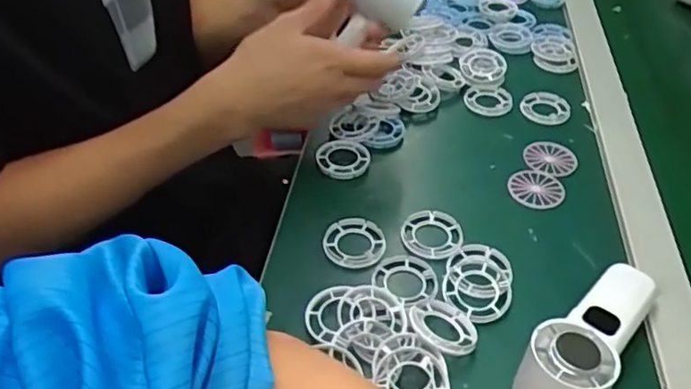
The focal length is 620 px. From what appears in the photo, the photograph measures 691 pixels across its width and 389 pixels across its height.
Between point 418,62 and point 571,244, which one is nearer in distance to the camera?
point 571,244

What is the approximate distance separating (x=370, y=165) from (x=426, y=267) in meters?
0.137

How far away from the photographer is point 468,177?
59.9 centimetres

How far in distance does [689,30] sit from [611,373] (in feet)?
2.187

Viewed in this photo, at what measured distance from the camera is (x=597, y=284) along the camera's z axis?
0.464 meters

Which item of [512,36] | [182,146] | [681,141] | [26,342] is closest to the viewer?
[26,342]

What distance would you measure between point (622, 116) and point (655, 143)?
0.153ft

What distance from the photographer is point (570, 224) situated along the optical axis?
548 millimetres

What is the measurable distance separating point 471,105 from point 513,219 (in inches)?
7.15

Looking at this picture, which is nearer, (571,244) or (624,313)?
(624,313)

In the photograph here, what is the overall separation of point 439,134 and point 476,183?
0.085 meters

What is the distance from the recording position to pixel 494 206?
57.1 cm

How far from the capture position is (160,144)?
48.6 cm

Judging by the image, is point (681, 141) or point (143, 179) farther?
point (681, 141)

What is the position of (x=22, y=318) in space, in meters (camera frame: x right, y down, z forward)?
(-0.116, 0.045, 0.221)

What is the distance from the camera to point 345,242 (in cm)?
52.5

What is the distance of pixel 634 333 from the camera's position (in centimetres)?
44.4

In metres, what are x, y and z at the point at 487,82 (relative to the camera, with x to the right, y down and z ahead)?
(0.163, -0.128, 0.705)

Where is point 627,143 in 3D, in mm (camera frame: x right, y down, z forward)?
(306, -56, 671)

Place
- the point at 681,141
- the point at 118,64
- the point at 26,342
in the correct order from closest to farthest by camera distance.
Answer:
the point at 26,342 < the point at 118,64 < the point at 681,141

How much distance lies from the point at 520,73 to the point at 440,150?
174 millimetres

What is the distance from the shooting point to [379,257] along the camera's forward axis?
0.508 metres

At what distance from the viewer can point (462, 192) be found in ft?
1.933
